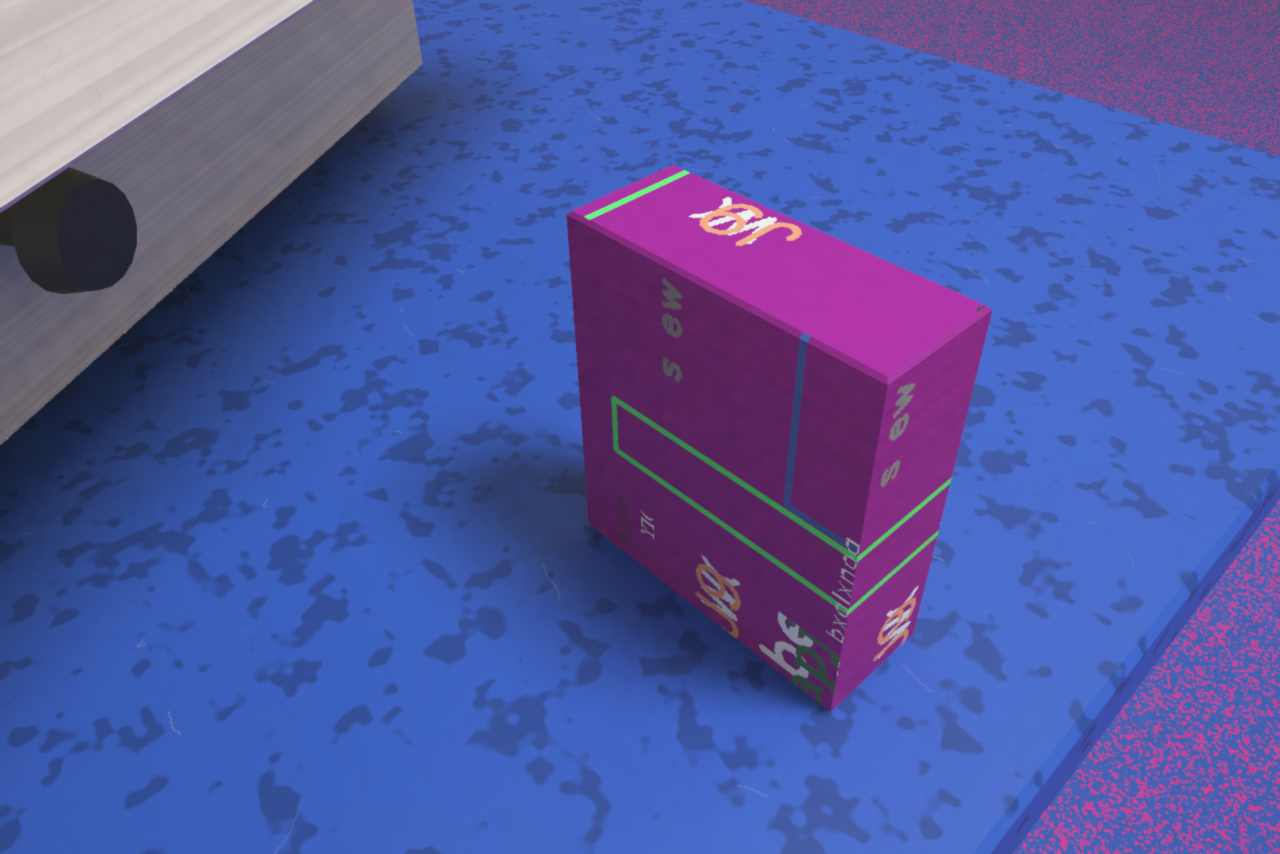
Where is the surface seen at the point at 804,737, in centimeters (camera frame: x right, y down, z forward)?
(3.1, 5.9, 19.4)

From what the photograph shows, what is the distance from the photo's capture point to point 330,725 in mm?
198

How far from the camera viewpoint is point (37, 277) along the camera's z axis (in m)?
0.218

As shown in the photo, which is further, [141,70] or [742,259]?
[742,259]

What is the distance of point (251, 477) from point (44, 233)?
72 millimetres

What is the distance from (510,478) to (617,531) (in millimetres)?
36

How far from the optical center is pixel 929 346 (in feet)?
0.496

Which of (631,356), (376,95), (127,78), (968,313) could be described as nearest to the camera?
(127,78)

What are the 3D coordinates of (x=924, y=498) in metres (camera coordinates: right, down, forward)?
(0.049, 0.012, 0.178)

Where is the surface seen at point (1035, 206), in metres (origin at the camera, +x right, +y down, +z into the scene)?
(0.135, -0.075, 0.348)

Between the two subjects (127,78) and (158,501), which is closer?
(127,78)

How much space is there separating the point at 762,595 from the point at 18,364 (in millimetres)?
183

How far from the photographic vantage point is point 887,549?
0.580ft

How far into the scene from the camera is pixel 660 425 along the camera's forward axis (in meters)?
0.194

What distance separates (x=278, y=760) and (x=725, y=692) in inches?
3.38

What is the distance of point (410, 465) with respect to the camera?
0.254 m

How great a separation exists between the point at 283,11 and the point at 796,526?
11.3 centimetres

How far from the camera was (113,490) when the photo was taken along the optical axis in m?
0.249

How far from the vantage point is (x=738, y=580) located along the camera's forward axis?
20.0cm

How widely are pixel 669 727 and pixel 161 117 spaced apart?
211 mm

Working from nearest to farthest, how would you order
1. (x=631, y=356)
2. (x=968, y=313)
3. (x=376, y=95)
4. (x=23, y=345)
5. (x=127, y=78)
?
(x=127, y=78) → (x=968, y=313) → (x=631, y=356) → (x=23, y=345) → (x=376, y=95)

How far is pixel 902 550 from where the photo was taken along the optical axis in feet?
0.599
